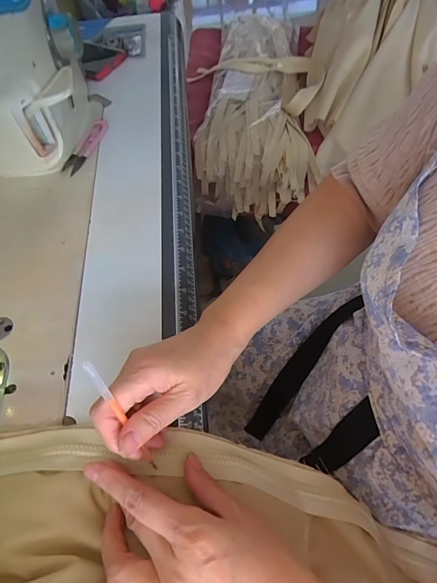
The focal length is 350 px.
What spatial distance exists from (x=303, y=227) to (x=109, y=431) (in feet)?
0.771

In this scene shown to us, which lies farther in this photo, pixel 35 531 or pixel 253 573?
pixel 35 531

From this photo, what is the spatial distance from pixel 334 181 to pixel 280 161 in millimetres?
393

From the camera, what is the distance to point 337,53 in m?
0.725

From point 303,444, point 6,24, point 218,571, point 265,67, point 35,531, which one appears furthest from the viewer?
point 265,67

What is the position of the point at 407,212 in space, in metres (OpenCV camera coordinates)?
(0.126, -0.053, 0.237)

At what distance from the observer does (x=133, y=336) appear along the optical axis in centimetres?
33.3

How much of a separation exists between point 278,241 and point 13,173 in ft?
1.154

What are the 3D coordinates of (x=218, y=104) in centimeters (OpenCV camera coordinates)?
(-0.1, -38.8, 74.0)

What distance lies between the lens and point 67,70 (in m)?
0.388

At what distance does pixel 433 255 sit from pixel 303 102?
0.612 meters

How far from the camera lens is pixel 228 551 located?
0.197 m

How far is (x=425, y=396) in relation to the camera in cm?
21.2

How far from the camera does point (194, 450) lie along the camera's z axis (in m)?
0.277

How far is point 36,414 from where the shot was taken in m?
0.295

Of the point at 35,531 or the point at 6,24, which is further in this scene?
the point at 6,24

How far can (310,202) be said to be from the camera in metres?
0.341

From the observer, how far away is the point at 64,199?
424 mm

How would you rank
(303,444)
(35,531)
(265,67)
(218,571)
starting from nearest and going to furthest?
(218,571)
(35,531)
(303,444)
(265,67)

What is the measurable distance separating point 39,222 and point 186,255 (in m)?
0.183

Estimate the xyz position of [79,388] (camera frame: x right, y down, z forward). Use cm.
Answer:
(-12.1, 8.4, 30.7)

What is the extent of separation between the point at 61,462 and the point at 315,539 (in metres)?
0.209

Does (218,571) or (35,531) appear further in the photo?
(35,531)
